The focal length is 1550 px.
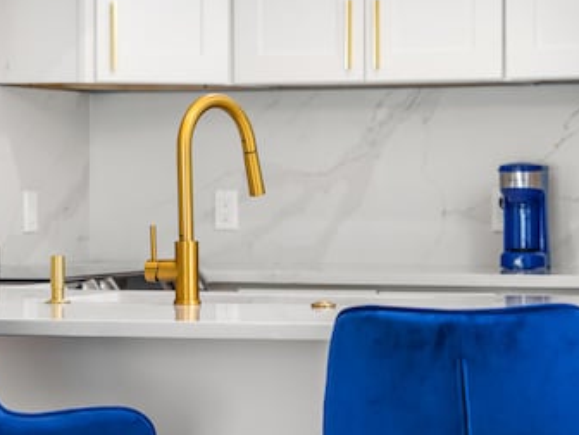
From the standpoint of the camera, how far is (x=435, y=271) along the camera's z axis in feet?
15.4

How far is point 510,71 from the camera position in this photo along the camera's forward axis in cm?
441

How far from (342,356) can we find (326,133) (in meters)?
2.79

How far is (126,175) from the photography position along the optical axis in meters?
5.05

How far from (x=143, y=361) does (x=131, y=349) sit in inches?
1.2

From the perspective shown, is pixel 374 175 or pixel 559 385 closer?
pixel 559 385

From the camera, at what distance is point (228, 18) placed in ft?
14.9

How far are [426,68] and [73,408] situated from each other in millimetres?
1972

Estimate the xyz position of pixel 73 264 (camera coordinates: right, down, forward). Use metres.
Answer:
(-0.66, 0.15, 4.75)

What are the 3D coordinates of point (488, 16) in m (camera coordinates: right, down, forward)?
(0.56, -0.56, 4.41)

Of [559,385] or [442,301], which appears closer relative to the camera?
[559,385]

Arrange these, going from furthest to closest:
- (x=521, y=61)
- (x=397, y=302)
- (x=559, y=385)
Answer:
(x=521, y=61) > (x=397, y=302) > (x=559, y=385)

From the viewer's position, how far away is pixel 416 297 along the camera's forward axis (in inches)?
117

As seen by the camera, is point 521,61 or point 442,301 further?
point 521,61

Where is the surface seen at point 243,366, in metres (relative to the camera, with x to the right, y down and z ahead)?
(-0.08, 0.26, 2.74)

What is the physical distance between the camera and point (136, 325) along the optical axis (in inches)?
100

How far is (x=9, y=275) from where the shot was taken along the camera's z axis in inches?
161

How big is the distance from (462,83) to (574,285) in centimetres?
69

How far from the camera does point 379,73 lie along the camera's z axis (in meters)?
4.48

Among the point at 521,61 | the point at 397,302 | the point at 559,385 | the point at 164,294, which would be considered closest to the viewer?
the point at 559,385

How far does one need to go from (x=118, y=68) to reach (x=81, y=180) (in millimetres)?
684

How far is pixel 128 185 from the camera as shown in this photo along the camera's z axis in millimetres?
5054

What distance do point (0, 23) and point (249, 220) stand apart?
103 cm
